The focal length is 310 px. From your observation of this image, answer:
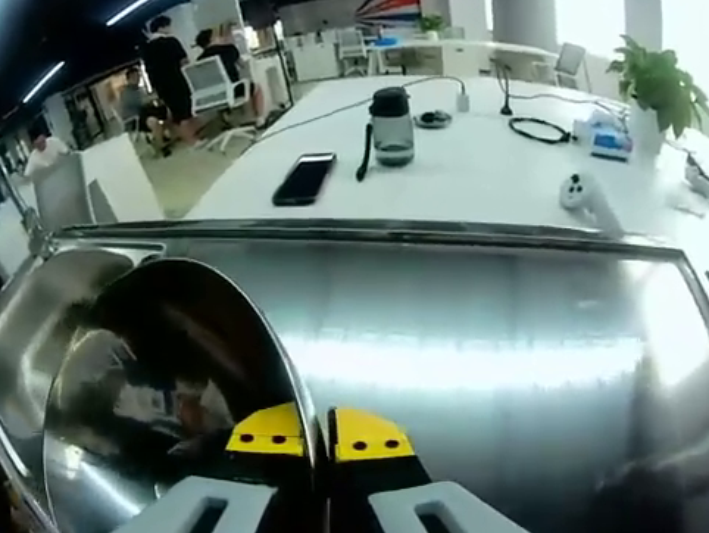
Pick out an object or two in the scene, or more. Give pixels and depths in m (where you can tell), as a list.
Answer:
- phone [302, 178]: 0.515 m
- bottle [392, 128]: 0.482 m
- sink [30, 327]
- faucet [33, 224]
- wide counter [471, 348]: 0.218 m
- bowl [140, 392]: 0.156 m

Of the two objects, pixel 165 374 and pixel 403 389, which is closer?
pixel 165 374

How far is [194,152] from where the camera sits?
3.029 m

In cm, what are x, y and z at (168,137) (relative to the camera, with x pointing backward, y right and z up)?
(-321.9, -236.3, 165.2)

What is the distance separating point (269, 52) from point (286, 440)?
4.506 m

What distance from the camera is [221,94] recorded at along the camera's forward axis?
247.9cm

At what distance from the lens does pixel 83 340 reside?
0.147 meters

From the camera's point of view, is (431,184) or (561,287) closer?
(561,287)

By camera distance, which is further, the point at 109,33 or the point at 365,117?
the point at 109,33

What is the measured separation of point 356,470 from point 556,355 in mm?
204

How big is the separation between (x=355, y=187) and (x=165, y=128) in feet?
12.767

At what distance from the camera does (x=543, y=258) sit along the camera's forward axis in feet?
0.885

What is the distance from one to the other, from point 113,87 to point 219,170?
3.241 metres

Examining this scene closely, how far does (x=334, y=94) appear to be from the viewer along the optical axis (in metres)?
0.957

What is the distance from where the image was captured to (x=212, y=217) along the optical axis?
1.571 feet

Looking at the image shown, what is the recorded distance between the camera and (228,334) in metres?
0.146

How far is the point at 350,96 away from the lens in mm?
915

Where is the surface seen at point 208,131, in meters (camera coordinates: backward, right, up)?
(-3.134, -1.708, 1.595)
